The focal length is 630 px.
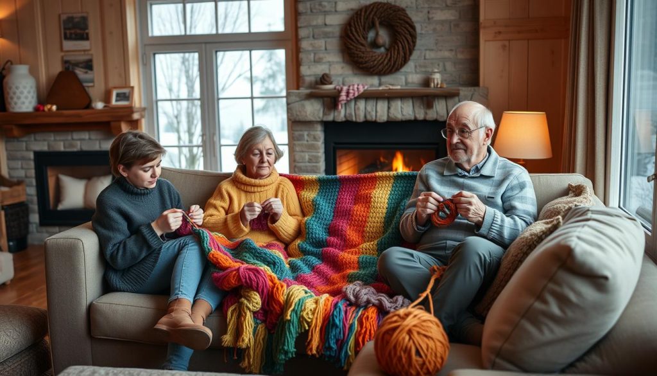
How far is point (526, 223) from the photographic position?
2.15 metres

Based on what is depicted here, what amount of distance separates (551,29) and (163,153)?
2.71 m

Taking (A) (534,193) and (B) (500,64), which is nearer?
(A) (534,193)

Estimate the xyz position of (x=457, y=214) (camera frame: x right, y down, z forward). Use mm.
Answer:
(447, 94, 2195)

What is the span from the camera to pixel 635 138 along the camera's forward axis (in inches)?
107

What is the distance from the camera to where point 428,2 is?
4.19 metres

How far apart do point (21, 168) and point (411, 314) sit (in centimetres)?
435

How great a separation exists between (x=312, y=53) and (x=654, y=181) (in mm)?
2772

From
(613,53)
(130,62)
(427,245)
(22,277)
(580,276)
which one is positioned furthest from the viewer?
(130,62)

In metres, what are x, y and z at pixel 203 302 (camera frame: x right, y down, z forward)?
(-0.43, 0.39, 2.15)

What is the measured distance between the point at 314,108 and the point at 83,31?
6.26 ft

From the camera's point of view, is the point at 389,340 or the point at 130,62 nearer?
the point at 389,340

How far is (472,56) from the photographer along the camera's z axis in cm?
418

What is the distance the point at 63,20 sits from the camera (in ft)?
15.6

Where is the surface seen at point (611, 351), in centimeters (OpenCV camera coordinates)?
(59, 34, 132)

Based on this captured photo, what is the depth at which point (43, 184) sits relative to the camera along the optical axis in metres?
4.93

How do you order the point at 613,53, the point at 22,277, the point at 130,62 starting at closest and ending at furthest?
the point at 613,53 → the point at 22,277 → the point at 130,62

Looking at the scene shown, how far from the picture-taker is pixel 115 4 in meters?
4.66

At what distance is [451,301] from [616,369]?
611 mm

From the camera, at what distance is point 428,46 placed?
4.23m

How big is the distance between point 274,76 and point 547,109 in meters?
1.96

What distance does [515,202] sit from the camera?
221 centimetres
